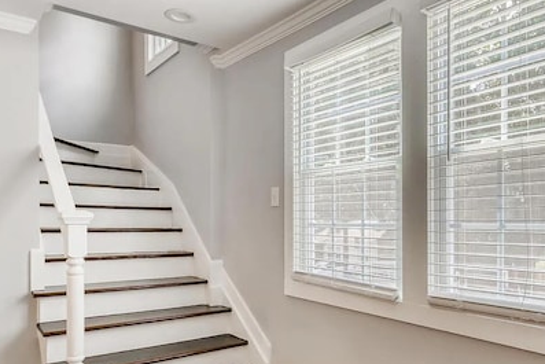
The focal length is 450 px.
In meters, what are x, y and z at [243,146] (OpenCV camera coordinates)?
(-0.19, -0.23, 3.03)

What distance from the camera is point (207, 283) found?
309cm

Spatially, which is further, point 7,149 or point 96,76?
point 96,76

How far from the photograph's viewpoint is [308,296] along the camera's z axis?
2.43 metres

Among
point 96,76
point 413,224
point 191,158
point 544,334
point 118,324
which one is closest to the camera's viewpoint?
point 544,334

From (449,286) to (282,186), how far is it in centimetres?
120

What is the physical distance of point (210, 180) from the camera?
3.23 meters

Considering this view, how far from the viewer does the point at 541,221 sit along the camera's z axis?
4.81 feet

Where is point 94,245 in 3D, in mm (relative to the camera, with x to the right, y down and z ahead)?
(-1231, 446, 3161)

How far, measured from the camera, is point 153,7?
8.23 ft

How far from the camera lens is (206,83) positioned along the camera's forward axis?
10.9 feet

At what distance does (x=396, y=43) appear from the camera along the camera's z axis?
2.04 meters

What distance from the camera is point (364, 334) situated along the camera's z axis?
210cm

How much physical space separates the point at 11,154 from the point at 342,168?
188cm

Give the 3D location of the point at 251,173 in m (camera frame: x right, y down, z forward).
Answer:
(-0.13, -0.04, 2.94)

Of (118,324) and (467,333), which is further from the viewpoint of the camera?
(118,324)

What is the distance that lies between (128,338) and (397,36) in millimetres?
2117

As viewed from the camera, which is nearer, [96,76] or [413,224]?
[413,224]

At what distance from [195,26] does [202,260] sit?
5.01 ft

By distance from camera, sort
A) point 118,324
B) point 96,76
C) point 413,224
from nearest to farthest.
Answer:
point 413,224
point 118,324
point 96,76

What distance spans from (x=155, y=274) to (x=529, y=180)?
8.10ft

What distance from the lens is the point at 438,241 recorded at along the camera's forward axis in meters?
1.79

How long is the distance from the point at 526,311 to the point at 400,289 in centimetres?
54
